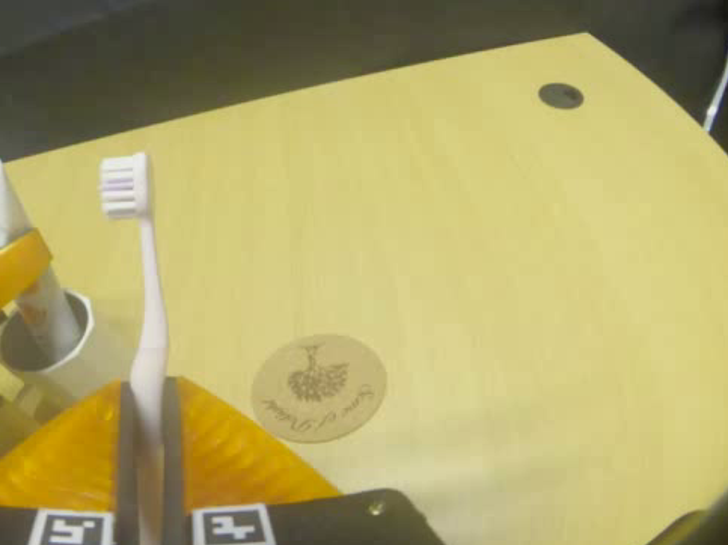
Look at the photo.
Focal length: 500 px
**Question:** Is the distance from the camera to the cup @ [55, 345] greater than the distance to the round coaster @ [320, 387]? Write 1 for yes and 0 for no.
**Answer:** 0

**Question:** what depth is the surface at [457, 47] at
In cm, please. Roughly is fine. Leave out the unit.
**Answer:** 57

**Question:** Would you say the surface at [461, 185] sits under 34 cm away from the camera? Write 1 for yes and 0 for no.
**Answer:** 0

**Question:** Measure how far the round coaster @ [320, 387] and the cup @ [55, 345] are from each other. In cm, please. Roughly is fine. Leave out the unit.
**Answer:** 17

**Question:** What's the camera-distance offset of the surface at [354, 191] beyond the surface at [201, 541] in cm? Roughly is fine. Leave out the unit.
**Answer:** 38

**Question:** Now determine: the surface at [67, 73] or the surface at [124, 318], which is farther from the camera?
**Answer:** surface at [67, 73]

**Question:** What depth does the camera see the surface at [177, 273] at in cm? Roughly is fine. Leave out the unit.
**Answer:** 39

